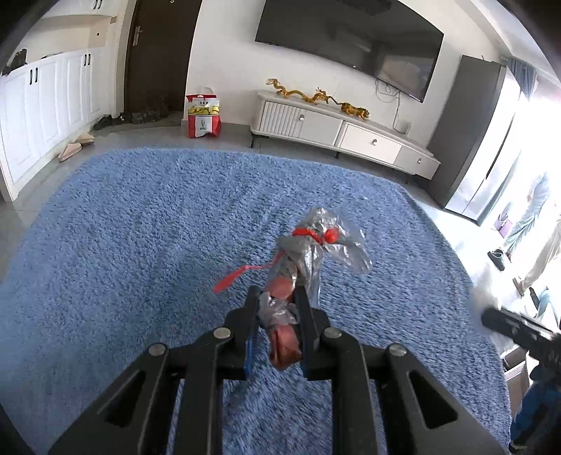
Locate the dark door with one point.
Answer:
(157, 52)

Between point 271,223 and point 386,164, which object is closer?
point 271,223

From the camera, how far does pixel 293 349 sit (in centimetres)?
8.0

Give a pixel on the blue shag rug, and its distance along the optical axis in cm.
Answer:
[140, 228], 17.1 cm

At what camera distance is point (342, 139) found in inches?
58.16

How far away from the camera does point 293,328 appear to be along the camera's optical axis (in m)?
0.087

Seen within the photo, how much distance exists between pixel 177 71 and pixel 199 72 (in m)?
0.666

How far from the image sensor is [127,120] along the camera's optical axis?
153.0 centimetres

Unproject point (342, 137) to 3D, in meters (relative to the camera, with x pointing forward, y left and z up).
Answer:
(1.464, -0.496, 0.746)

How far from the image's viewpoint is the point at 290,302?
0.105m

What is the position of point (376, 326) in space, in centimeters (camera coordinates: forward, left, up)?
(15.5, -8.2, -7.6)

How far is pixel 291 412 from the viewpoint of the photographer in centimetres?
9.9

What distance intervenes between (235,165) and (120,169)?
164 millimetres

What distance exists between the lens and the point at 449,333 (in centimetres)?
15.7

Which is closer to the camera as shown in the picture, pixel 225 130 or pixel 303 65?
pixel 303 65

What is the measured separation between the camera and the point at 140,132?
141.9 cm

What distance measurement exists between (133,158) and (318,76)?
1653 millimetres

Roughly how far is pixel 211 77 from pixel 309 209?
66.10 inches

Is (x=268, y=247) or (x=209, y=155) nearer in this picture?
(x=268, y=247)
